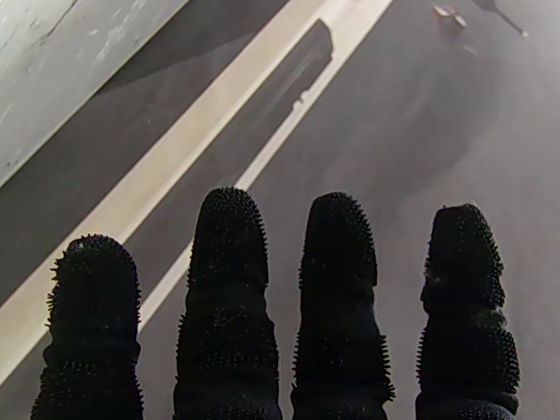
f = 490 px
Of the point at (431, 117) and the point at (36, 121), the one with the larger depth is the point at (431, 117).
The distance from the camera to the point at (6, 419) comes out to forty centimetres.
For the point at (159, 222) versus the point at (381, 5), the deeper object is the point at (381, 5).
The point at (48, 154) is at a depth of forty-seven centimetres.
